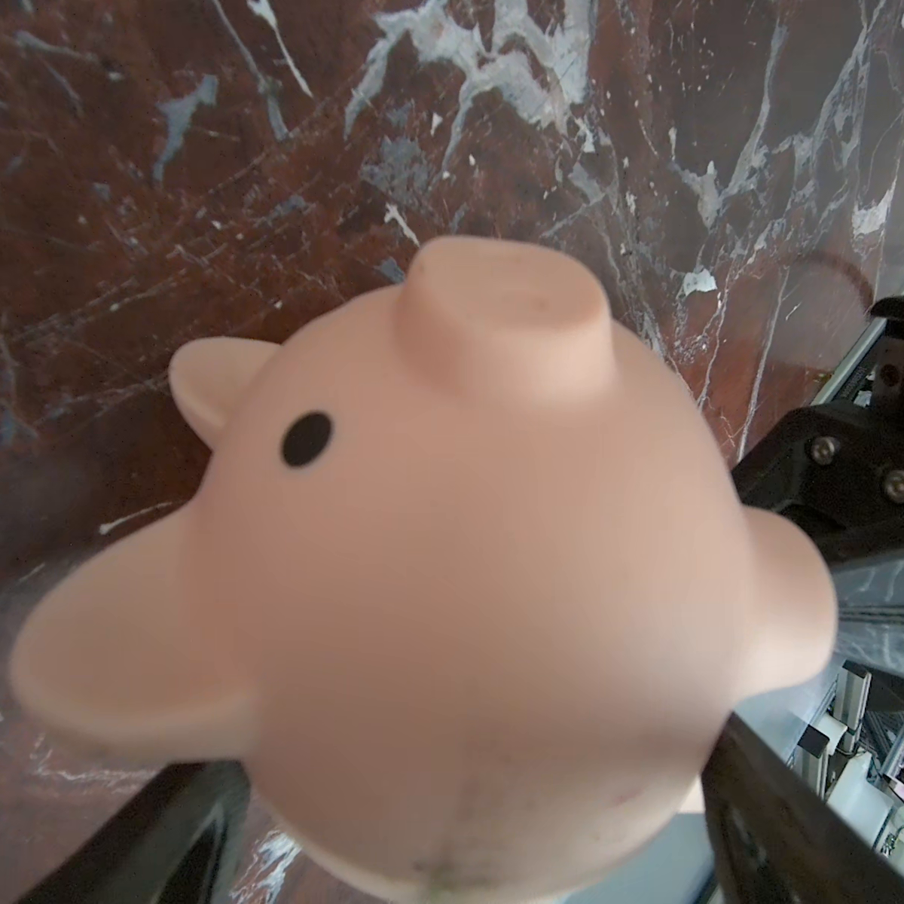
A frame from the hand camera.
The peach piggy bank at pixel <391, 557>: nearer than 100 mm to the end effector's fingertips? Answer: yep
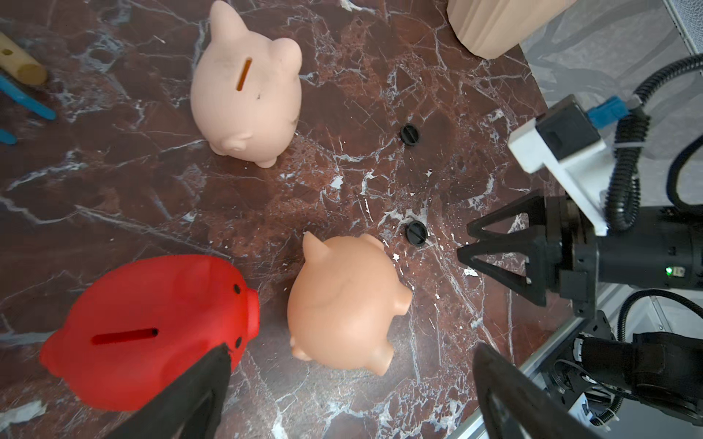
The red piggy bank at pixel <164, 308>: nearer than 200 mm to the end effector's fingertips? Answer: yep
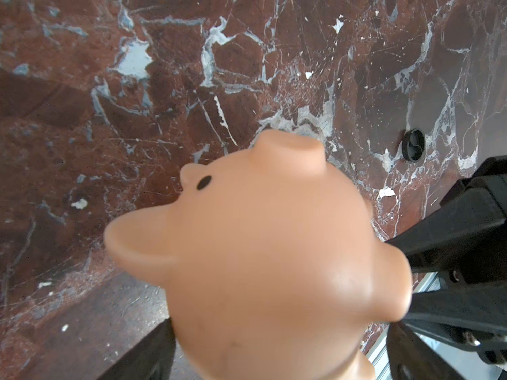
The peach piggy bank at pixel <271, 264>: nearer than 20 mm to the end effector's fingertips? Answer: nope
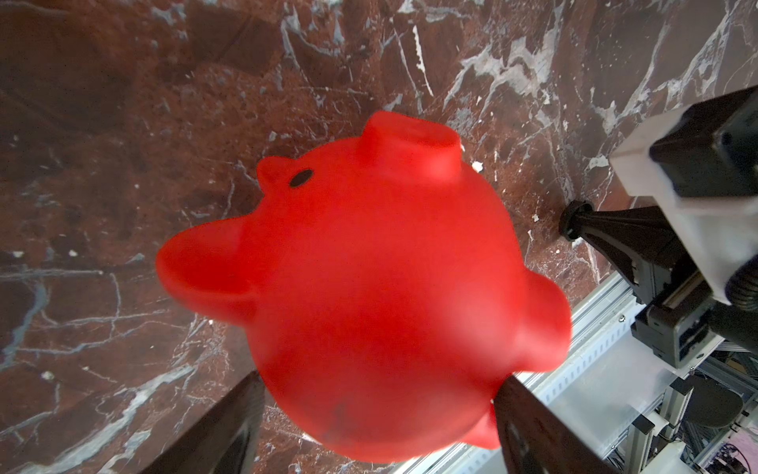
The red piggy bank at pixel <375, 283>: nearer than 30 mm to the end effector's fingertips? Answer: nope
